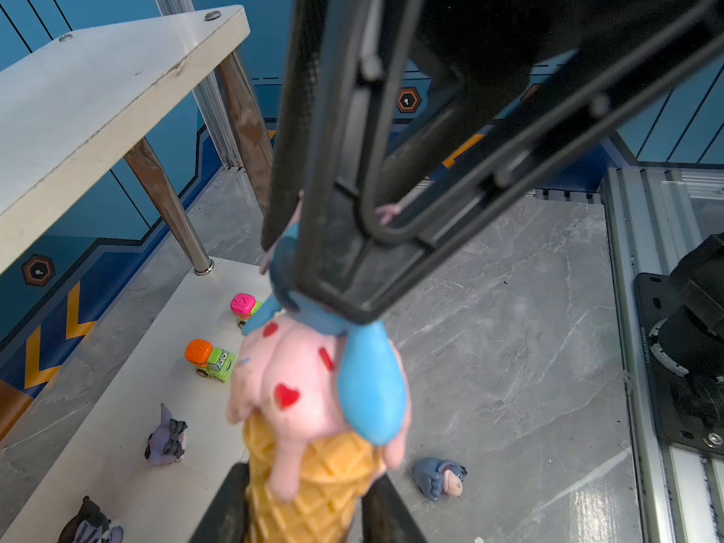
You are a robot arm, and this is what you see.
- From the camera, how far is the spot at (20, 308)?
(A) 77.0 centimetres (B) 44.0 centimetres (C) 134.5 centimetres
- B
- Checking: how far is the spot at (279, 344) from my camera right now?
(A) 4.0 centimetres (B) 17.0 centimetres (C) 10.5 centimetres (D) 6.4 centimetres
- D
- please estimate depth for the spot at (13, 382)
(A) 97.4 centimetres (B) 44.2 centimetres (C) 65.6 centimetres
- B
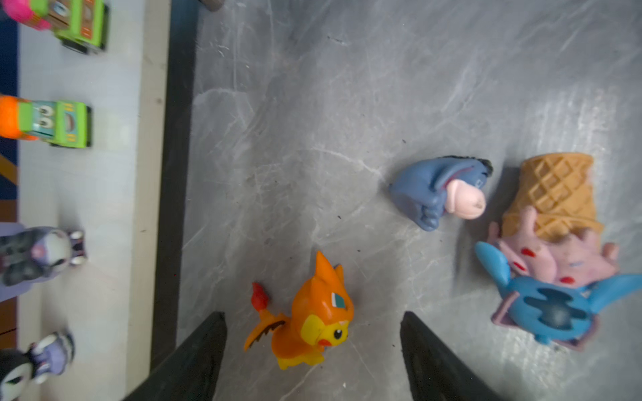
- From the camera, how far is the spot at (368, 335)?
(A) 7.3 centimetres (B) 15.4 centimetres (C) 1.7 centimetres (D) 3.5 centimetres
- B
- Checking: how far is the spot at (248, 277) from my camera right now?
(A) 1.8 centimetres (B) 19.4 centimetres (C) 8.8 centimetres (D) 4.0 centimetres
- B
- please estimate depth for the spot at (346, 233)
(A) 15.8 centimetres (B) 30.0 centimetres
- A
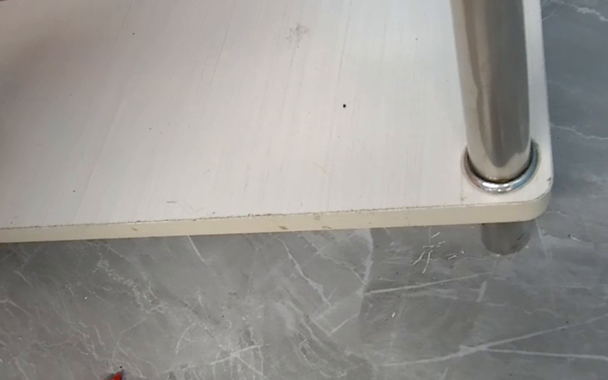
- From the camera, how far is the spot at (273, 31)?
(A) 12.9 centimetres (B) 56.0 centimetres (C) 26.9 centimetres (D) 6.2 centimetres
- C
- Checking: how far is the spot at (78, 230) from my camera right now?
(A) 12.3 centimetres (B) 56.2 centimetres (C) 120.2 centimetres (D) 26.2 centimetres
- D
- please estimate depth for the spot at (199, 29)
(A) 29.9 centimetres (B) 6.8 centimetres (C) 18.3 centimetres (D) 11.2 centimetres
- A
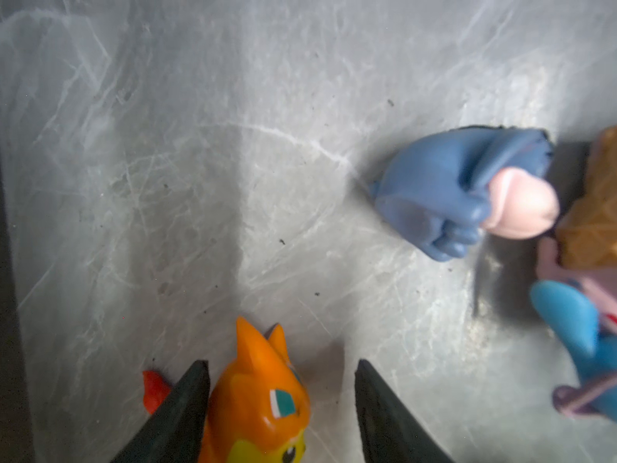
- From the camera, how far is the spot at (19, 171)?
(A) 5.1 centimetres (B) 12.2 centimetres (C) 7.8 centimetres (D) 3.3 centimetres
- B
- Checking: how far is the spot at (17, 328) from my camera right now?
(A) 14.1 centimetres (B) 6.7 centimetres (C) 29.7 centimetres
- A
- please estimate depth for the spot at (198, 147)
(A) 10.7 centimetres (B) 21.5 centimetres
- A
